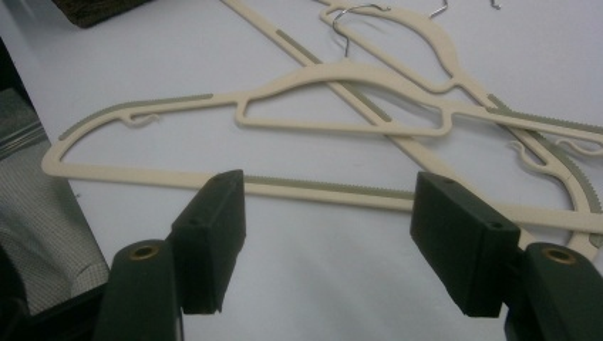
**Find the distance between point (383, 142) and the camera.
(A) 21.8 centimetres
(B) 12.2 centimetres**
A

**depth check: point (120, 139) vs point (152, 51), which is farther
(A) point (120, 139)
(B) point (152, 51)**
B

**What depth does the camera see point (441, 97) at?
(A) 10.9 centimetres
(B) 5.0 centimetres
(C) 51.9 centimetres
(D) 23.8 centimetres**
D

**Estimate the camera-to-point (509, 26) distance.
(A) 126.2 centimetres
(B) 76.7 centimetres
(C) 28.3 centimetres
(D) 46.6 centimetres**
C

